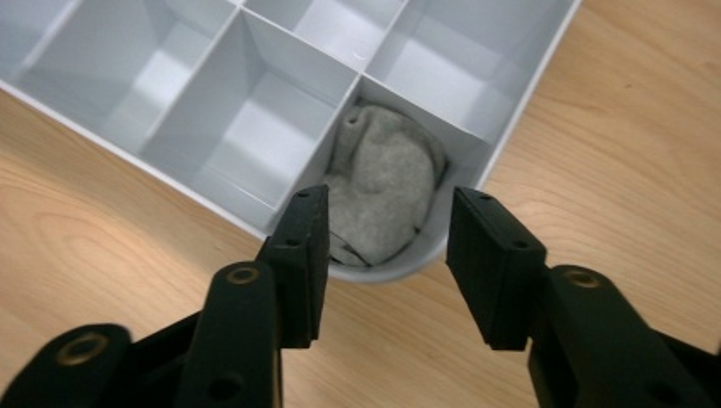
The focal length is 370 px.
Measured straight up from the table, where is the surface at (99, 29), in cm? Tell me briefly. Its height is 4.4 cm.
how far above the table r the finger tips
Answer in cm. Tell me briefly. I'd estimate 9.3 cm.
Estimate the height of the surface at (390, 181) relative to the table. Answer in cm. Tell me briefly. It's 2.9 cm up.
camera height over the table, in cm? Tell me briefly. It's 20.4 cm up.
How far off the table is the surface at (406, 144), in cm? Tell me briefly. Its height is 3.3 cm.
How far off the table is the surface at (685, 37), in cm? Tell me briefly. It's 0.0 cm up.
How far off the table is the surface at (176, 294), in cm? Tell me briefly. It's 0.0 cm up.
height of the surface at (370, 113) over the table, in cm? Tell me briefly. It's 3.6 cm up.
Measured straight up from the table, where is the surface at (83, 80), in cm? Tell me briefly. It's 3.5 cm up.
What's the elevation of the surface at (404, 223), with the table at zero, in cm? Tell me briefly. Its height is 2.6 cm.
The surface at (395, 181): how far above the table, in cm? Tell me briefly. It's 2.9 cm up.
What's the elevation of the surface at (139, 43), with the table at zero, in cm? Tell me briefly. Its height is 1.9 cm.
